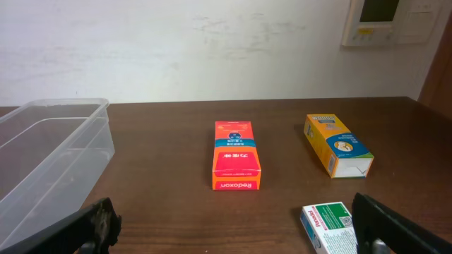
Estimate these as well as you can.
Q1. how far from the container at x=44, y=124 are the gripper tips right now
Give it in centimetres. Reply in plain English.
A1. The gap from the gripper tips to the container at x=44, y=124 is around 43.0 centimetres.

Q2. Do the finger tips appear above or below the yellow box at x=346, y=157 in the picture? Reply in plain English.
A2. In the picture, the finger tips are below the yellow box at x=346, y=157.

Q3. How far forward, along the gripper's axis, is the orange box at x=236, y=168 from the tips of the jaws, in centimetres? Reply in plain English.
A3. The orange box at x=236, y=168 lies ahead of the gripper tips, along the gripper axis, by 19.6 centimetres.

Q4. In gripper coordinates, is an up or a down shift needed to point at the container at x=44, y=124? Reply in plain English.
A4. In the gripper's own frame, the vertical direction toward the container at x=44, y=124 is down.

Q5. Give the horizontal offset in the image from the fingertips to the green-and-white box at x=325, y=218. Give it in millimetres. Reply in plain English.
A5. The left/right displacement of the green-and-white box at x=325, y=218 relative to the tool tip is 117 millimetres to the right.

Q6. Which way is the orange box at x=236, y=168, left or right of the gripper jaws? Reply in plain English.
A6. With respect to the fingers, the orange box at x=236, y=168 is located on the right.

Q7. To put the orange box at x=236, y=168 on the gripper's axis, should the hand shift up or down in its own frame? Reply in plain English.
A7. To aim directly at the orange box at x=236, y=168, the end effector must shift, in its own frame, down.

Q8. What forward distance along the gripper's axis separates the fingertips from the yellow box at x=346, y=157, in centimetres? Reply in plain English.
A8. To be level with the yellow box at x=346, y=157, the gripper must still advance 21.7 centimetres.

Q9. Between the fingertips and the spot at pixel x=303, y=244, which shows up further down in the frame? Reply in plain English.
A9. In the frame, the spot at pixel x=303, y=244 appears further down.

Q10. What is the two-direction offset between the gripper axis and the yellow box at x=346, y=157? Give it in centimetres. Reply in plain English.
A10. In the gripper's frame, pointing the fingers straight at the yellow box at x=346, y=157 calls for a shift of 17.9 centimetres to the right and 11.1 centimetres down.

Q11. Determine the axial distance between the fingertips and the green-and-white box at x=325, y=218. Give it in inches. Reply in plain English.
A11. Counting only the direction the gripper points, the green-and-white box at x=325, y=218 is ahead of the jaw tips by 4.9 inches.

